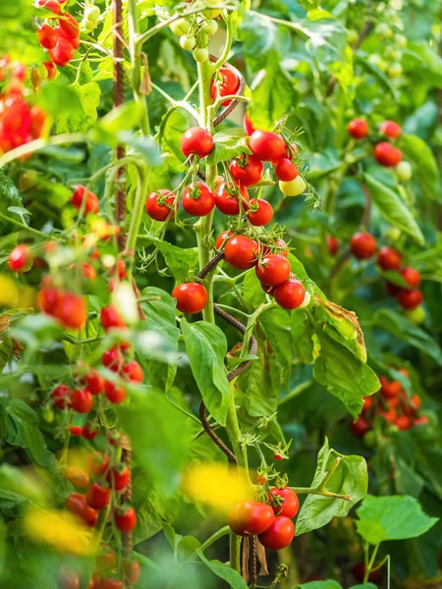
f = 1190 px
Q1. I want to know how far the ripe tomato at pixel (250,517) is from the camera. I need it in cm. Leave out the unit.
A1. 91.2

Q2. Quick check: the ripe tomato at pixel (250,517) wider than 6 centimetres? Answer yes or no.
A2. No

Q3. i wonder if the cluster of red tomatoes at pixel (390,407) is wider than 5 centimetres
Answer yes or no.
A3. Yes

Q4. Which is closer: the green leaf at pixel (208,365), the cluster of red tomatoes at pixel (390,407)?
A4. green leaf

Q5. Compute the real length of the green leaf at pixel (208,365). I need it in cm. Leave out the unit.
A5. 8.0

